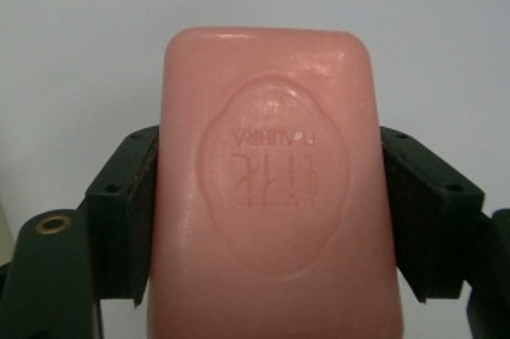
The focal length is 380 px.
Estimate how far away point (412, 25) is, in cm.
22.2
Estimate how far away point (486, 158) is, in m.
0.19
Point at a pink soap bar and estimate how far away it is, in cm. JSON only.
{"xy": [274, 256], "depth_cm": 7.3}
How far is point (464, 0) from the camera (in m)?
0.23
